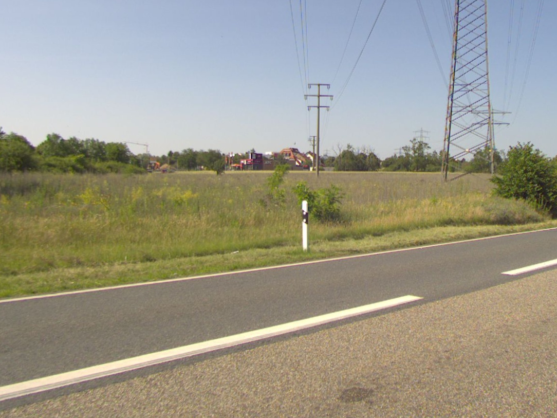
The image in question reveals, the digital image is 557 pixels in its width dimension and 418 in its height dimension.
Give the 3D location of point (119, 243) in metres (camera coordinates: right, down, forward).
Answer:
(-3.60, 0.75, 12.18)

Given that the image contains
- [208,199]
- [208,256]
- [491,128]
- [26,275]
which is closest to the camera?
[26,275]

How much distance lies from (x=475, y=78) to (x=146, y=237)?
189 feet

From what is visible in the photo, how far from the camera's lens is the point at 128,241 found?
11.8m

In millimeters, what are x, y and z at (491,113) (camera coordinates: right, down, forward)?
(26233, -11247, 60060)

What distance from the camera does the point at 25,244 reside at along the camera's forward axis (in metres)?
11.7

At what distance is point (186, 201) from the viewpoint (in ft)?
75.6

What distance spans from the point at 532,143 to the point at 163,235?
2348 cm

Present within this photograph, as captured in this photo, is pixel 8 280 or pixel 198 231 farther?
pixel 198 231

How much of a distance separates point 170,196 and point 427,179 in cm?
2523

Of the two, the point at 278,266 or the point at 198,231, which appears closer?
the point at 278,266

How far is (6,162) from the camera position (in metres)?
53.8

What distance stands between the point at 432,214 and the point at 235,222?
23.4ft

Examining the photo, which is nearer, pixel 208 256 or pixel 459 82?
pixel 208 256

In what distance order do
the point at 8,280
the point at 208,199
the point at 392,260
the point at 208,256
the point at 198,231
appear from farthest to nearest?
the point at 208,199 → the point at 198,231 → the point at 208,256 → the point at 392,260 → the point at 8,280

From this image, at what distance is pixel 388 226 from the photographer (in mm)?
15729

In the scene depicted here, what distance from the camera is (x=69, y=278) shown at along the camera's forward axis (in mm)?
8459

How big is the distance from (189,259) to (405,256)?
4.46 metres

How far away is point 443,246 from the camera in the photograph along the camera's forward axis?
12.5 m

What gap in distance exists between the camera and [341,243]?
42.5 ft

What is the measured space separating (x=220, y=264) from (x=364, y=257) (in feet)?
9.77

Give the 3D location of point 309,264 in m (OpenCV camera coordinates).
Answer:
(0.60, 1.00, 9.77)

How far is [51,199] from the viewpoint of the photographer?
2133cm
